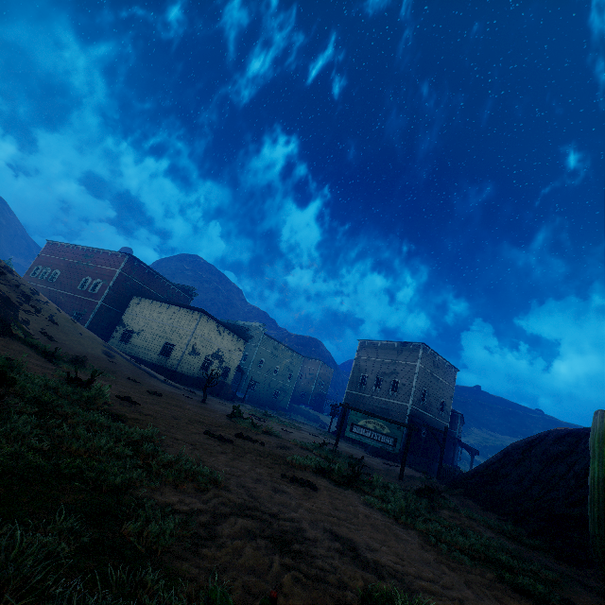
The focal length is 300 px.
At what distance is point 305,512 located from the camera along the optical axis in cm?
418

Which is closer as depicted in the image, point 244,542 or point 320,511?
point 244,542

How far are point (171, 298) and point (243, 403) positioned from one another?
56.3 feet

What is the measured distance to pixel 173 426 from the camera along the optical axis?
277 inches

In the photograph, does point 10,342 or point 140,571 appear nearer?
point 140,571

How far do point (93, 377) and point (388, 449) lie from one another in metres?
11.2

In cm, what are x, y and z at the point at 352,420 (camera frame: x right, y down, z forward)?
(226, 535, 1375)

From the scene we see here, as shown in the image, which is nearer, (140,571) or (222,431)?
(140,571)

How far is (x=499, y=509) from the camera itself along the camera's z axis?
10117mm

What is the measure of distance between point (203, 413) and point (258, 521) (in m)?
9.04

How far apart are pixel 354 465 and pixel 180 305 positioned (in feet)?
90.5

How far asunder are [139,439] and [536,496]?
456 inches

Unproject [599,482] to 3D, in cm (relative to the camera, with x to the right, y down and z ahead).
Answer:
(515, 312, 524)

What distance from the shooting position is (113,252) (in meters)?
35.4

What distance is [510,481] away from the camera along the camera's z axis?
11.2 metres

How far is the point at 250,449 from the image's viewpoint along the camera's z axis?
7449 millimetres

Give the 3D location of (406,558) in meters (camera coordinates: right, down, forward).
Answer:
(1.32, 3.27, 3.87)

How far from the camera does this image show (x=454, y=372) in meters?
34.0

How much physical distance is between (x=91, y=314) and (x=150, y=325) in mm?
6593

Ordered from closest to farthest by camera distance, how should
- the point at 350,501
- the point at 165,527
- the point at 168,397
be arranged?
1. the point at 165,527
2. the point at 350,501
3. the point at 168,397

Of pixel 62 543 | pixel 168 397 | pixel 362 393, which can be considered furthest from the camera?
pixel 362 393

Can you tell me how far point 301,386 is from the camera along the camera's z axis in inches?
2790

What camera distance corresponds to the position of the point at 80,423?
4.21 meters
